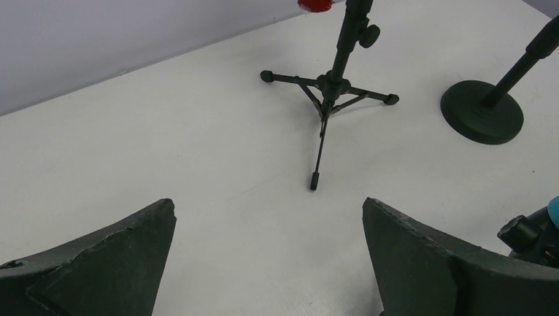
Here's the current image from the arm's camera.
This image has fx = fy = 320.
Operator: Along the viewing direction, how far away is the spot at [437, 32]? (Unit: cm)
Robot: 55.2 cm
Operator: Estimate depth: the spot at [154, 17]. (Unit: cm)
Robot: 44.8 cm
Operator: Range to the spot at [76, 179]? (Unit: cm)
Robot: 36.3 cm
